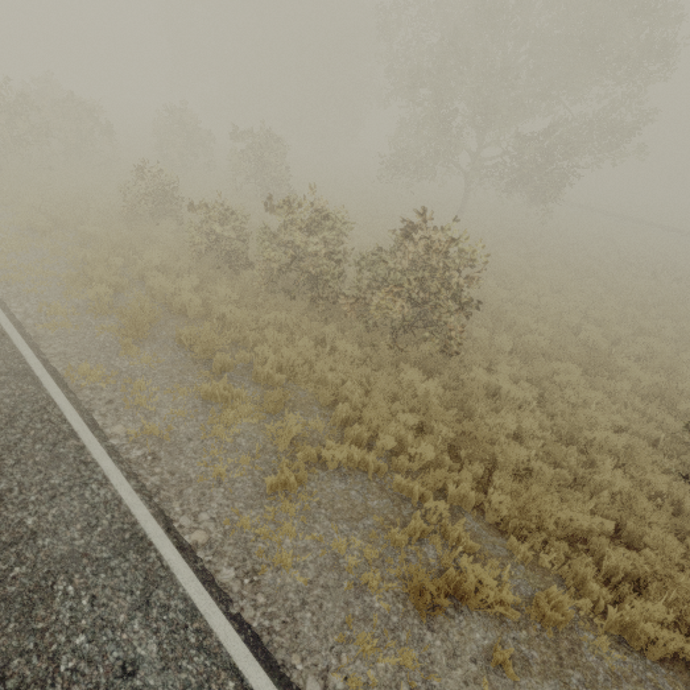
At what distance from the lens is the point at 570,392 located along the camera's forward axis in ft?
30.7

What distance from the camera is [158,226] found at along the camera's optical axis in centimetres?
1419

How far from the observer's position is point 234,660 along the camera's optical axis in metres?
3.69

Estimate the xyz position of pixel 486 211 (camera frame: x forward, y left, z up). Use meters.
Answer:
(29.81, -9.32, 8.81)

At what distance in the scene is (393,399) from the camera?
857 cm

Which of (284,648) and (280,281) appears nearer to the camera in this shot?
(284,648)

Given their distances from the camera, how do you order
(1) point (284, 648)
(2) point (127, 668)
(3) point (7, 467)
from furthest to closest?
(3) point (7, 467) → (1) point (284, 648) → (2) point (127, 668)

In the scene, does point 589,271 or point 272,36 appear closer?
point 589,271

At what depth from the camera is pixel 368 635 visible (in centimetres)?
415

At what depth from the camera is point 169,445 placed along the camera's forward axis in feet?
20.0

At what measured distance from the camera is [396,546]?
537 cm

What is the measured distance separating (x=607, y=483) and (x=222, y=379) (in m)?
6.72

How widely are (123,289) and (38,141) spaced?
14.7 m

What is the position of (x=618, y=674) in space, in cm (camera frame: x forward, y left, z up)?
(454, -291, -355)

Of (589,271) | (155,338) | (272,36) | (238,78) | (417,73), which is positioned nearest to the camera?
(155,338)

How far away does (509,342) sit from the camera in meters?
11.2

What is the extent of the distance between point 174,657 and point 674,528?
7319 mm

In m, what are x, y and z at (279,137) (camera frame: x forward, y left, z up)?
(20.19, 3.17, 9.58)

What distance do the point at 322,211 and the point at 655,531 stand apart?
8.74 meters

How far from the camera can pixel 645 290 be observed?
1801 cm

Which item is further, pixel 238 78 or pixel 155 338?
pixel 238 78
